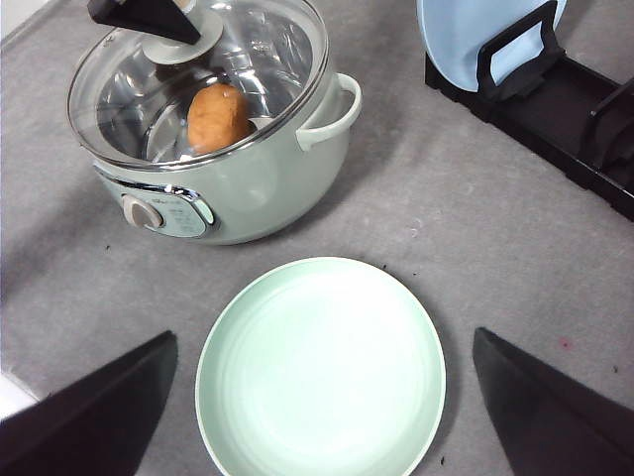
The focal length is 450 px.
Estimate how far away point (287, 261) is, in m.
0.437
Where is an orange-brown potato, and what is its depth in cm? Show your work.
Pixel: (216, 118)
Opposite edges: (188, 121), (246, 112)
Apparent size = √((246 − 188)² + (121 − 112)²) = 59 px
True size ≈ 5.6 cm
Distance = focal length × true size / apparent size = 450 × 5.6 / 59 = 42.7 cm
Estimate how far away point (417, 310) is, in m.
0.366
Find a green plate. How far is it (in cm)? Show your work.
Pixel: (320, 377)
Opposite edges: (198, 366), (444, 366)
Apparent size = 444 − 198 = 246 px
True size ≈ 19.7 cm
Distance = focal length × true size / apparent size = 450 × 19.7 / 246 = 36.0 cm
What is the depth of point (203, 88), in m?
0.487
